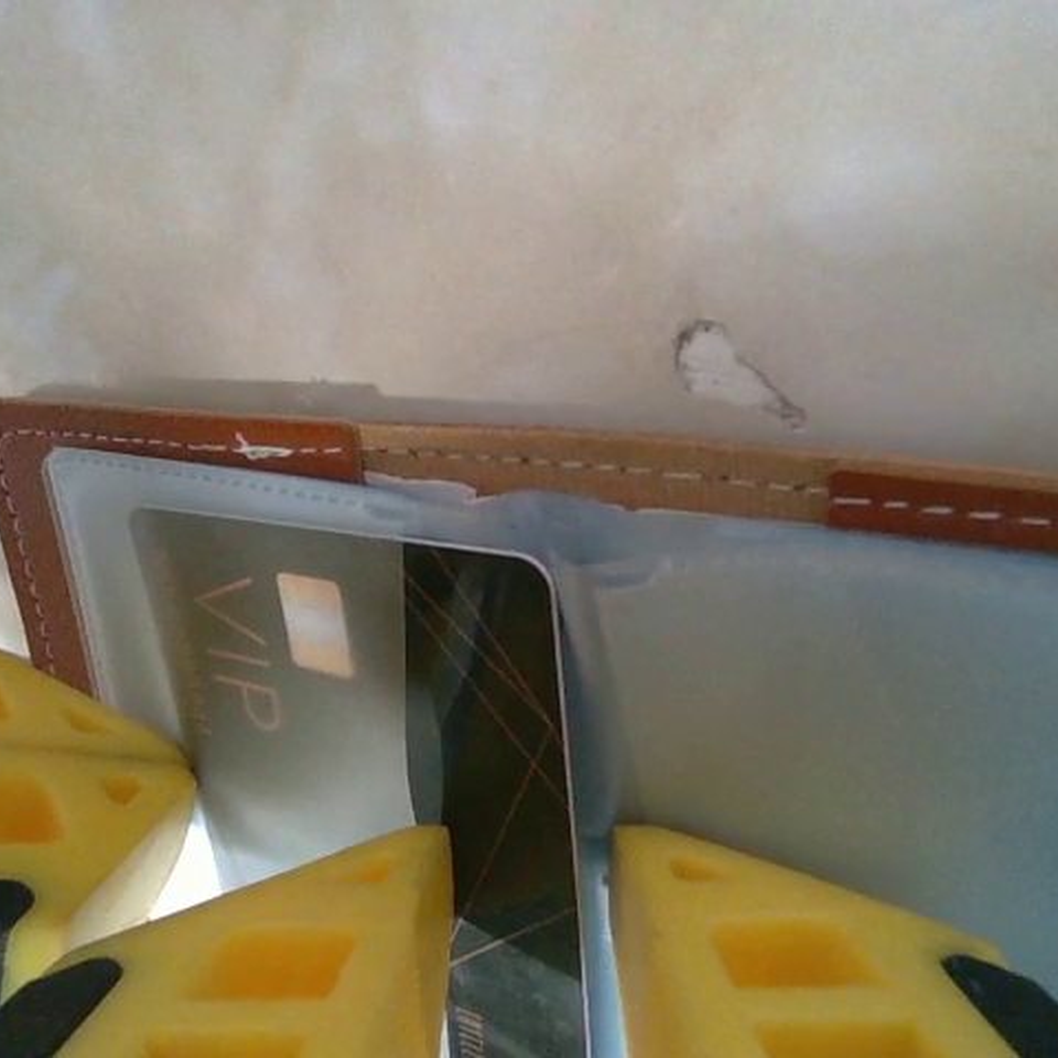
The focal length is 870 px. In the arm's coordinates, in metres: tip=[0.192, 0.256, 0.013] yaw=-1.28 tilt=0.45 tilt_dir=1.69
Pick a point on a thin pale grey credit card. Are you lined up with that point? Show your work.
Thin pale grey credit card: pixel (369, 688)
Spot straight below the gripper: (535, 866)
Gap right in the picture ≈ -0.019 m
Gap up in the picture ≈ 0.017 m
Picture right, in the arm's axes = (cos(yaw), sin(yaw)) = (cos(-1.28), sin(-1.28)) = (0.287, -0.958)
Picture up, in the arm's axes = (-sin(yaw), cos(yaw)) = (0.958, 0.287)
Move = gap right × picture right + gap up × picture up = -0.019 × (0.287, -0.958) + 0.017 × (0.958, 0.287) = (0.011, 0.023) m
Target = tip + move = (0.192, 0.256) + (0.011, 0.023) = (0.203, 0.279) m
Distance to move = √(0.011² + 0.023²) = 0.025 m
Lined up (within 0.02 m)? 0.025 ≥ 0.02, so no
